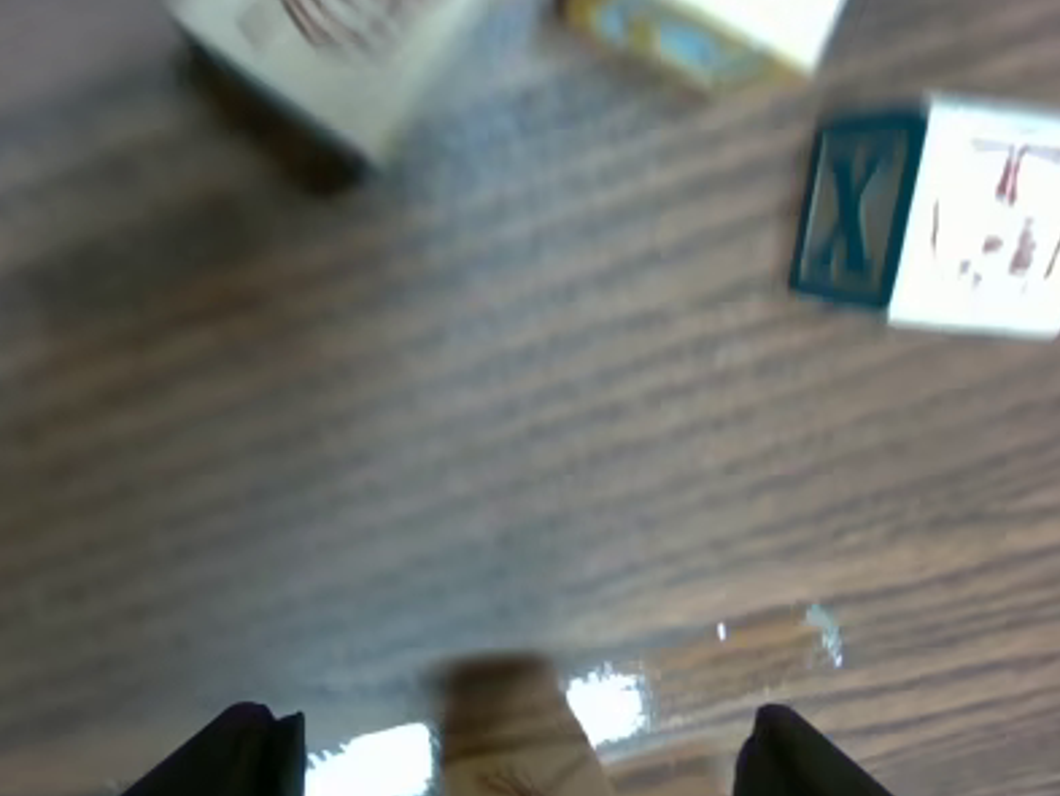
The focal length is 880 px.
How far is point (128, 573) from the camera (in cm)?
14.7
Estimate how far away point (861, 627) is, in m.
0.18
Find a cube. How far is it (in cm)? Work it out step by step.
Position in the image: (958, 182)
Endpoints: (934, 328), (969, 99)
Apparent span = √((969 - 934)² + (328 - 99)²) = 232 px
Real span ≈ 3.3 cm
Distance = focal length · real span / apparent span = 880 · 3.3 / 232 = 12.5 cm
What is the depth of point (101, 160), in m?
0.13
